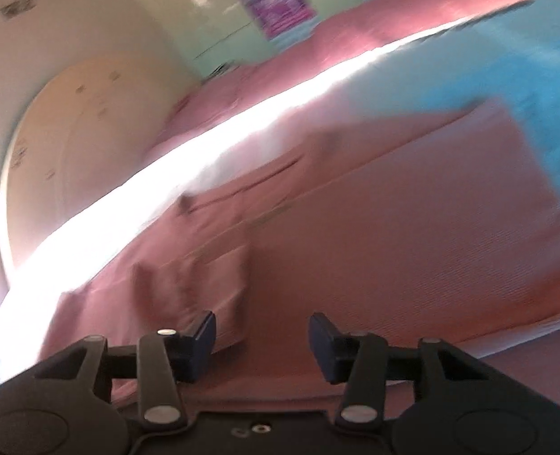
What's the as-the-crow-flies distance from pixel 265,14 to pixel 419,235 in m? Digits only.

2.35

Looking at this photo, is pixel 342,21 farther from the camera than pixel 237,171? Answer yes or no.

yes

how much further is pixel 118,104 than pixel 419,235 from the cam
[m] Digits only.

1.20

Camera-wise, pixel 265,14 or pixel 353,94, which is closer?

pixel 353,94

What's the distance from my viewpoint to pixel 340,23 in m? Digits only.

1.38

